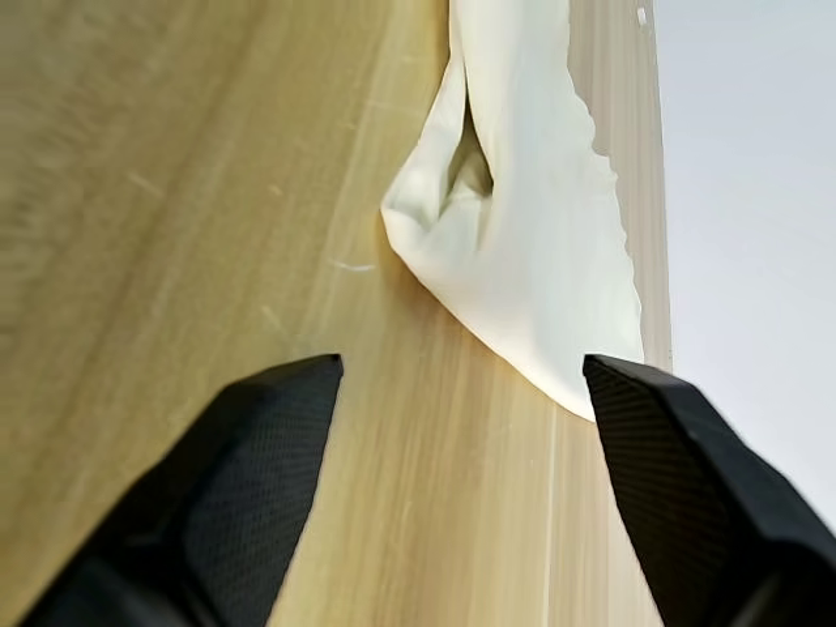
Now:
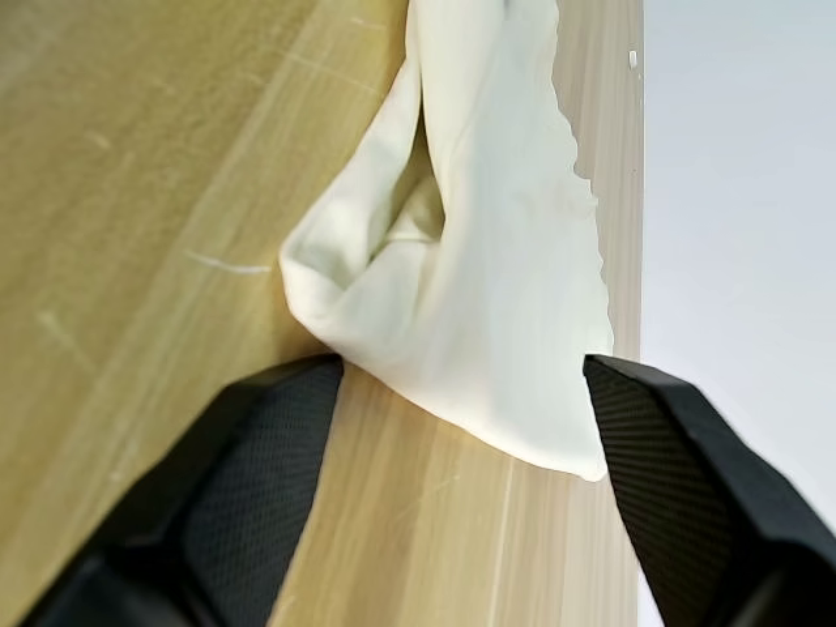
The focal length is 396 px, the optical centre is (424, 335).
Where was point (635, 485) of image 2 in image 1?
on the gripper
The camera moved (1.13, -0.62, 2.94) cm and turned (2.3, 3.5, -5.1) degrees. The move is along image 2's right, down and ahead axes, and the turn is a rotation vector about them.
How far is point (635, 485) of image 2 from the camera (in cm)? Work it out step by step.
In image 1: it moves with the camera, so can't triangulate
Depth by eye ≈ 7.4 cm
